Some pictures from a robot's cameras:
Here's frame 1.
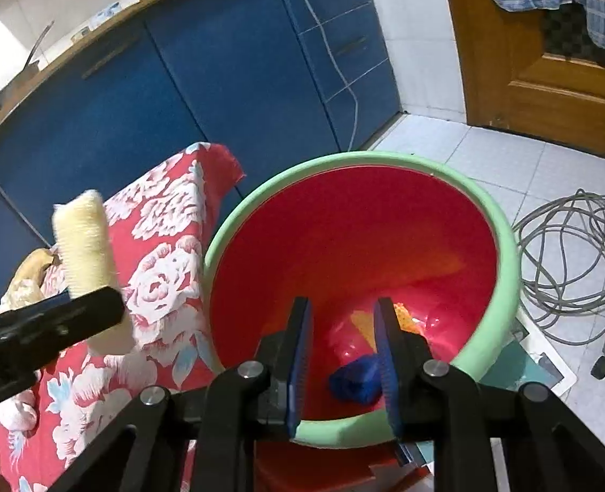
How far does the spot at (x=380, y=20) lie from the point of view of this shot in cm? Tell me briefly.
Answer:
The camera is 96 centimetres from the spot at (x=380, y=20).
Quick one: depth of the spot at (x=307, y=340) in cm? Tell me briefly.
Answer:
Approximately 10 centimetres.
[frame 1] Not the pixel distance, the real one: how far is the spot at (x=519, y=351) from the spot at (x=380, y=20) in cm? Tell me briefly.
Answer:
Around 115 centimetres, point to point.
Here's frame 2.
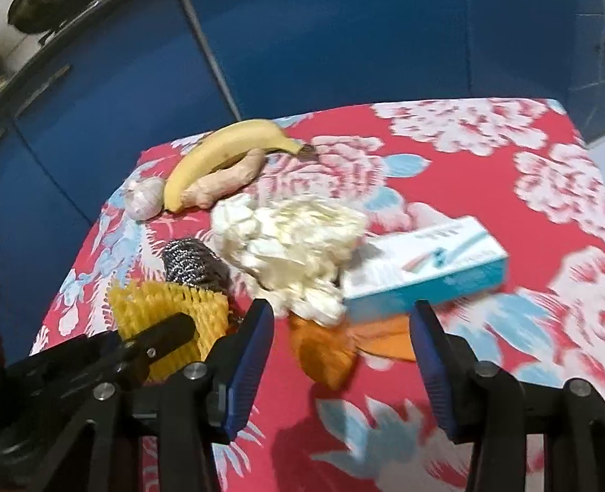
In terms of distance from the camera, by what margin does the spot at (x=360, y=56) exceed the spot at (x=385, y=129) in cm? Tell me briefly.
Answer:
The gap is 19 centimetres.
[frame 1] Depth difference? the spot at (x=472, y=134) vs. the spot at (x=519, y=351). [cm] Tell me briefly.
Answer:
Approximately 69 centimetres.
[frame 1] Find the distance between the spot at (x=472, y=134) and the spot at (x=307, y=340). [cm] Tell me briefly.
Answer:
Estimated: 118 centimetres.
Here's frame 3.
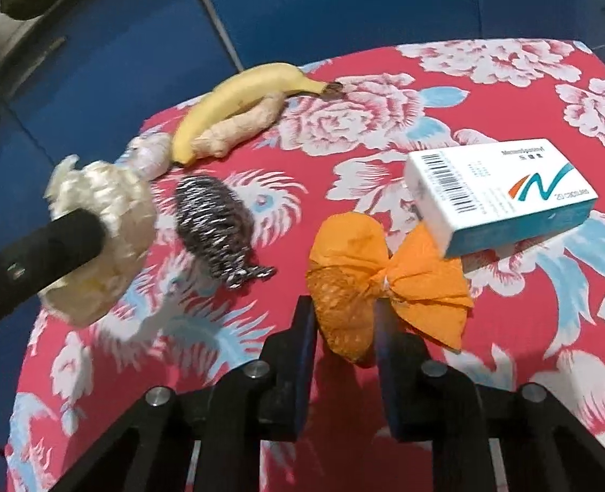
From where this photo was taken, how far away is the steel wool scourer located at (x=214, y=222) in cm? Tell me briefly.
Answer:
Approximately 18 centimetres.
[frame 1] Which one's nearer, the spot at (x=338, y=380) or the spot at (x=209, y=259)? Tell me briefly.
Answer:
Should be the spot at (x=209, y=259).
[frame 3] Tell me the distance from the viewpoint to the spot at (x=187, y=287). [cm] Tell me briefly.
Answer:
Its depth is about 20 centimetres.
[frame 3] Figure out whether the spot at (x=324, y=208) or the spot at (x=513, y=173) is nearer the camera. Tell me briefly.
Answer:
Should be the spot at (x=513, y=173).
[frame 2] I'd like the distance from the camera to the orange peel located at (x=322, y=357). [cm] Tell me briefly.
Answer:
It's 16 centimetres away.
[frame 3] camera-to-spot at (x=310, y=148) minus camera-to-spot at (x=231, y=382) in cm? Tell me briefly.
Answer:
About 15 centimetres.
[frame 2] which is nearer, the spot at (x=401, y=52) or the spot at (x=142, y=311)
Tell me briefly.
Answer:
The spot at (x=142, y=311) is nearer the lens.
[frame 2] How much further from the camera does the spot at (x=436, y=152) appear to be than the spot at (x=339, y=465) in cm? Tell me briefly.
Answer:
Something like 11 centimetres.
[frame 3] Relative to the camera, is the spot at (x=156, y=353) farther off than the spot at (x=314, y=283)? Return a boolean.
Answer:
true
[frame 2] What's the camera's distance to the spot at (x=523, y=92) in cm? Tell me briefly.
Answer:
Around 59 centimetres.
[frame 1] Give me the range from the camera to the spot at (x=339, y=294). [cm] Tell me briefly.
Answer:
Approximately 42 centimetres.
